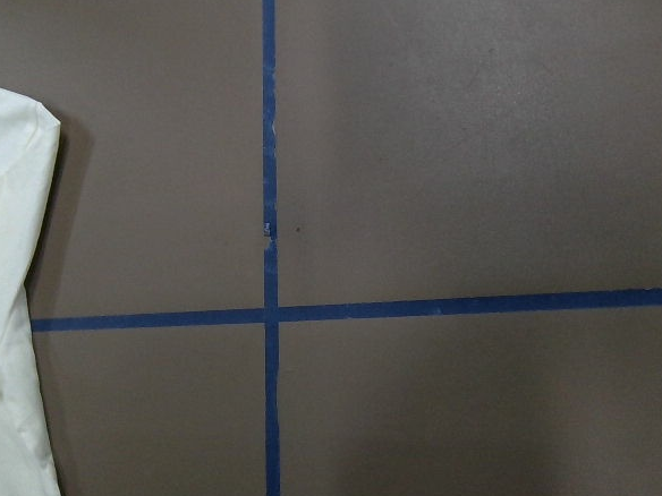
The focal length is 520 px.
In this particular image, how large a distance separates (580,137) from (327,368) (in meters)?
0.217

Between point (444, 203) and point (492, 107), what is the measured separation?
0.070 metres

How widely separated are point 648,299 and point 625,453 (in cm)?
8.9

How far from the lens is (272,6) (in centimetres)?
39.3

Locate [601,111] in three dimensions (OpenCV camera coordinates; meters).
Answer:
(0.167, -0.084, 0.321)

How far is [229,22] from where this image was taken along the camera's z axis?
1.316ft

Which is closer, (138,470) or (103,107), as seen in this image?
(138,470)

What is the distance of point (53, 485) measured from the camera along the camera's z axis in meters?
0.383

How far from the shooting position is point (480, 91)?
1.125ft

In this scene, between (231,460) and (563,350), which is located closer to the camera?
(563,350)

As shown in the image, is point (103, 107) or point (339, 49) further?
point (103, 107)

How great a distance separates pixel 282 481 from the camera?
13.50 inches

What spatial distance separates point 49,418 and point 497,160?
1.222 ft

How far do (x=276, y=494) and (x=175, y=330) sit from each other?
13.2cm

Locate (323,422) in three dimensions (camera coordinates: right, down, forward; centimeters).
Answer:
(-0.5, 11.4, 34.1)

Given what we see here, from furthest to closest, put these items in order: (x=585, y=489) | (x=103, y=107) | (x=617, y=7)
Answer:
(x=103, y=107)
(x=617, y=7)
(x=585, y=489)

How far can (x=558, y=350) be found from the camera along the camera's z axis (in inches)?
12.24

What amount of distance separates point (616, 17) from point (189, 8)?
30.6 centimetres

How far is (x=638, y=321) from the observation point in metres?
0.302

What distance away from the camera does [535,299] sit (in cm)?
31.7

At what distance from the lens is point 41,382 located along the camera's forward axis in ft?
1.320

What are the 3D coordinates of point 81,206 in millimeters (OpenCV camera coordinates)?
(-197, -33, 415)

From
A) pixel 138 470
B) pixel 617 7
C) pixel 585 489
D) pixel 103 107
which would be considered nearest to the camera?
pixel 585 489
